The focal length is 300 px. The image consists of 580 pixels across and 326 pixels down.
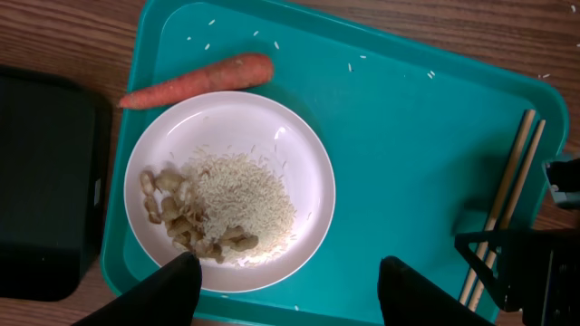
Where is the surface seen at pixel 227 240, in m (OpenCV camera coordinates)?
(-0.057, 0.068, 0.264)

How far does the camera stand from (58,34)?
24.5cm

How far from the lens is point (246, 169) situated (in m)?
0.27

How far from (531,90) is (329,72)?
0.20m

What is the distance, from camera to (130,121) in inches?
9.93

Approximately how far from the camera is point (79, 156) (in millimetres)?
261

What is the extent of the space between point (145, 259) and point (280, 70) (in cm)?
22.3

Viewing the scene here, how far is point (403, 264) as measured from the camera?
0.08m

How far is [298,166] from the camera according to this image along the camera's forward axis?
27.6cm

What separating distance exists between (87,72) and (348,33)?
0.753ft

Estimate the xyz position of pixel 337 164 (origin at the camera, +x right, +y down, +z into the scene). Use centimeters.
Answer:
(4.5, 0.0, 28.7)

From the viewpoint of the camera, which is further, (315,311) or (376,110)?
(315,311)

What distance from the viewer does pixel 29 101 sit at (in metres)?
0.25

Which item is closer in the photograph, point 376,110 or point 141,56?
point 141,56

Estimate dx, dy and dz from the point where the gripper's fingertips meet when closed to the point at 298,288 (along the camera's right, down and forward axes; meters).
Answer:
(0.009, 0.096, 0.211)

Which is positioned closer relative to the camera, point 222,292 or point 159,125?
point 159,125

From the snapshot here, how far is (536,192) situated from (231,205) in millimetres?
309

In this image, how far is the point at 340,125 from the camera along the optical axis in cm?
28.0

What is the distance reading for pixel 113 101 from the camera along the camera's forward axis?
259mm

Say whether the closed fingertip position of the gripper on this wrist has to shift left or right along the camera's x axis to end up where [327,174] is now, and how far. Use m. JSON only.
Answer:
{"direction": "right", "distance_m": 0.034}

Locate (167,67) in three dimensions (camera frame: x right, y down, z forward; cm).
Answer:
(-10.8, -8.4, 25.6)

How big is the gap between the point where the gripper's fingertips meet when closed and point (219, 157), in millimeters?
186

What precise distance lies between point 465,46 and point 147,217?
0.34m

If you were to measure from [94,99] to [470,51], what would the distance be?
348 millimetres

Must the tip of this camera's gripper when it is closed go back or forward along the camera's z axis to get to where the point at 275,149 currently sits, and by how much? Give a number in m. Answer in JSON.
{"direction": "forward", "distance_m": 0.177}
